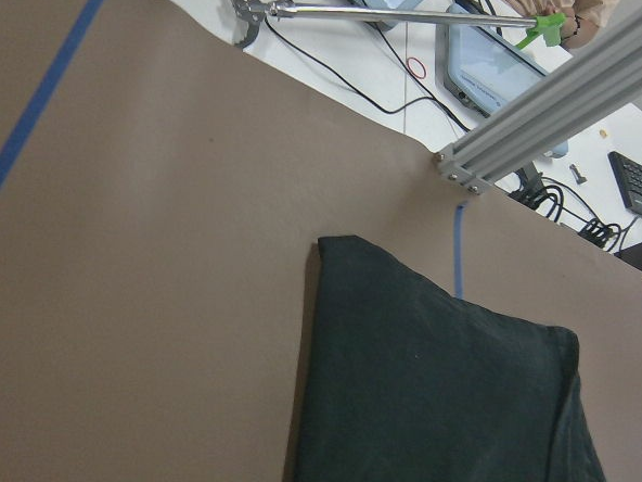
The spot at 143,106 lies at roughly 0.393 m from the camera.
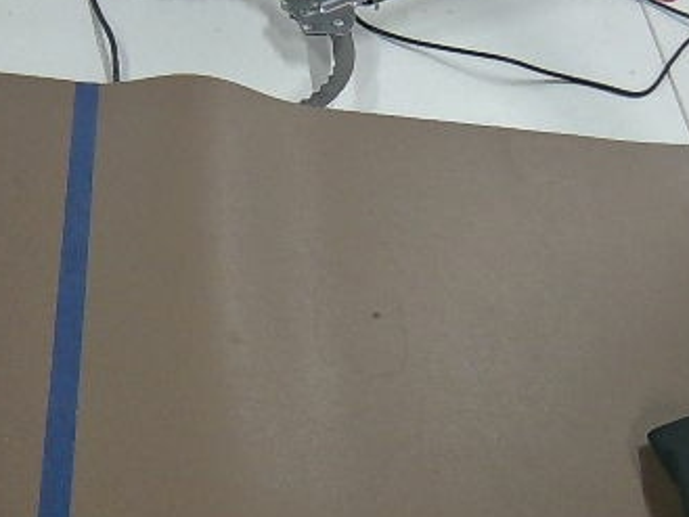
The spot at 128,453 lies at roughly 0.342 m from the camera.
